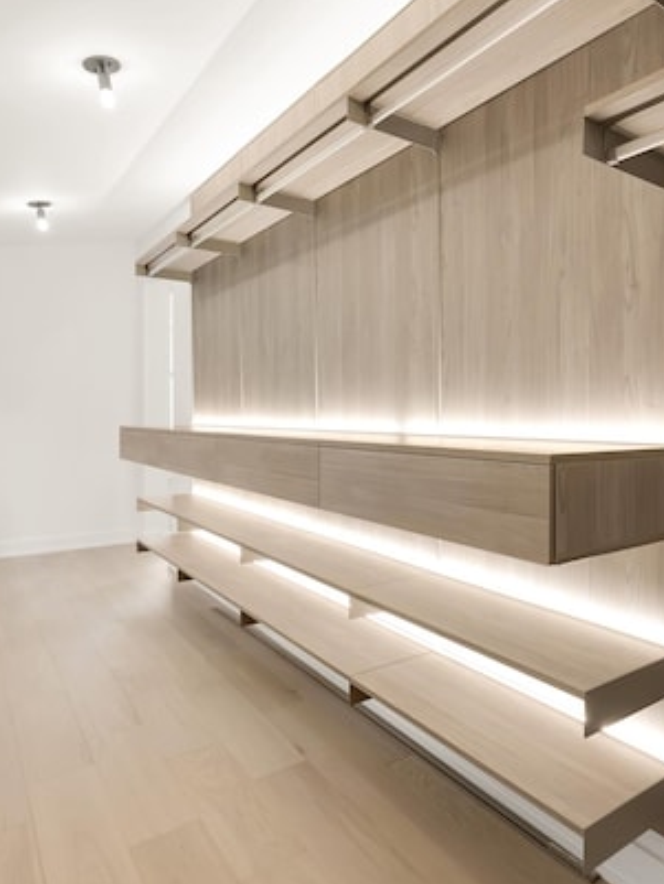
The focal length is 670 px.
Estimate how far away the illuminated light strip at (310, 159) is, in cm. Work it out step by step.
Edge pixels: (259, 198), (356, 124)
Real span ≈ 39.9 cm
Apparent span = √((356 - 259)² + (198 - 124)²) = 122 px
Depth = focal length · real span / apparent span = 670 · 39.9 / 122 = 219.1 cm
